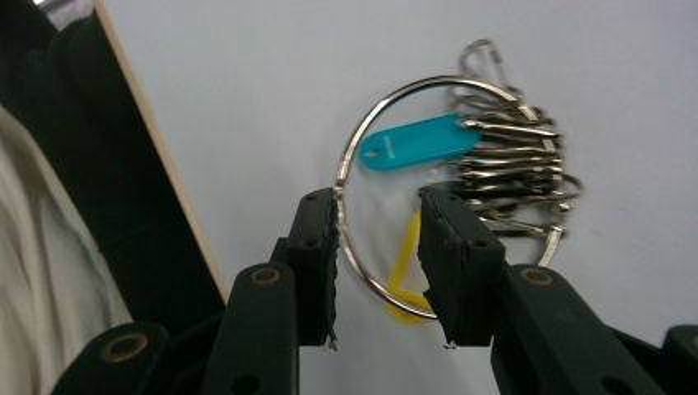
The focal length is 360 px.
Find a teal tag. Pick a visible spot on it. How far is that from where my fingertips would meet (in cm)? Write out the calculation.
Where the fingertips would meet: at (376, 218), depth ≈ 11.2 cm
Teal tag: at (427, 140), depth ≈ 14.2 cm
Forward = object depth − fingertip depth = 14.2 − 11.2 = 3.0 cm
Right of the fingertips ≈ 2.2 cm
Down from the fingertips ≈ -2.9 cm
Total distance = √(forward² + right² + down²) = √(3.0² + 2.2² + (-2.9)²) = 4.7 cm
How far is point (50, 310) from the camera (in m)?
0.220
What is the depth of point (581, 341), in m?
0.053
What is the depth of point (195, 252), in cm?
23.1
